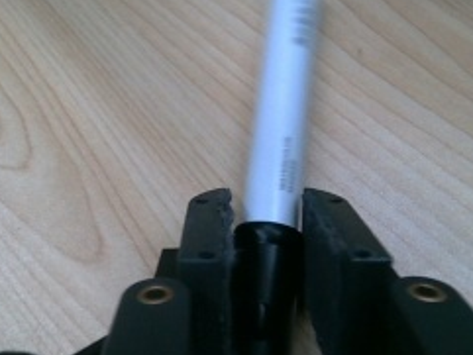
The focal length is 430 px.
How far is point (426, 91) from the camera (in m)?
0.133
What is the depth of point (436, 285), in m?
0.067
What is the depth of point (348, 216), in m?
0.081
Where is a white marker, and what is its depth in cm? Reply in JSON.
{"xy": [283, 106], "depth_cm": 12.1}
